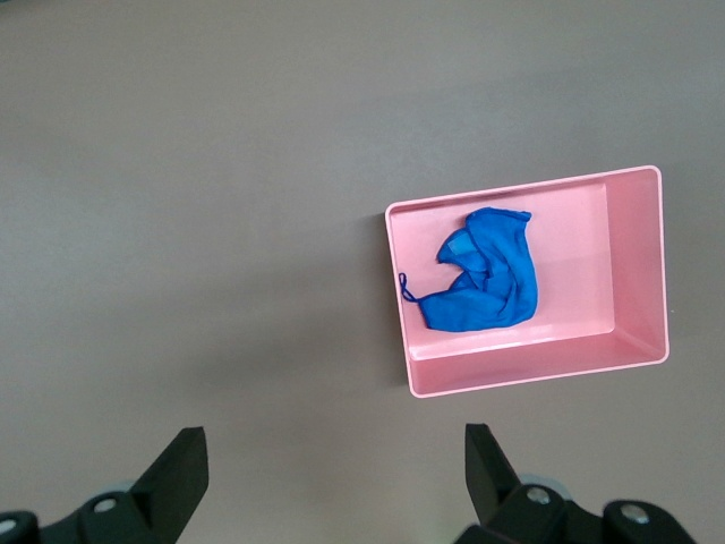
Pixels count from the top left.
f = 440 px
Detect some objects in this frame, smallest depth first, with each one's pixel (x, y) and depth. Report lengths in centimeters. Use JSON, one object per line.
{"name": "blue cloth bag", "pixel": [496, 286], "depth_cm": 60.5}
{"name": "pink plastic bin", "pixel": [596, 240], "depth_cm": 61.4}

